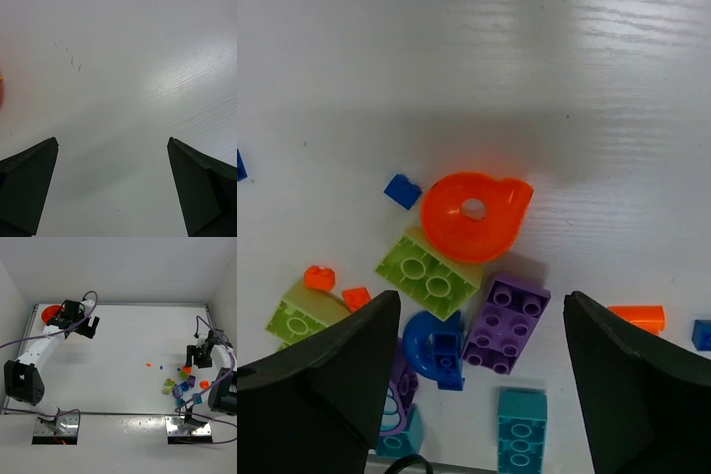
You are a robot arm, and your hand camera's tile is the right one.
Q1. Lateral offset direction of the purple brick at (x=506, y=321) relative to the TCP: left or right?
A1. right

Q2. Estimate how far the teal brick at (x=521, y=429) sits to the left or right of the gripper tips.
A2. 2.4 cm right

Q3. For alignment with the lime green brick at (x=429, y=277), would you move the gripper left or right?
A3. left

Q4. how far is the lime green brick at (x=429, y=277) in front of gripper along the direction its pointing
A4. 3.5 cm

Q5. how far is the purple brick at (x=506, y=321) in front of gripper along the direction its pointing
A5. 2.3 cm

